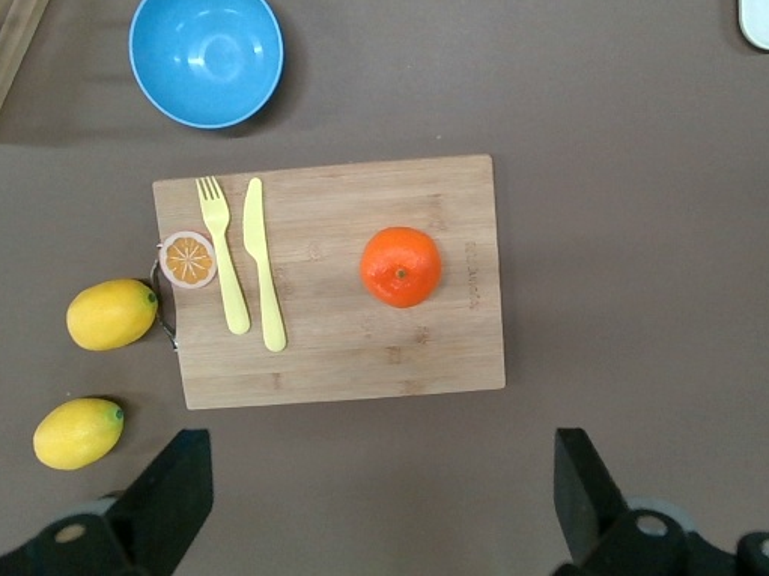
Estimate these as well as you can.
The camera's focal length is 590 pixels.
Which direction and how far sideways to align the fingertips with the wooden cutting board at <354, 346> (cm)?
Answer: left 5.8 cm
What's the spacing between the jaw tips and the orange at <402, 266> (cm)?
Answer: 35.5 cm
How far forward until the jaws are level with the wooden cutting board at <354, 346> (cm)?
Answer: 41.7 cm
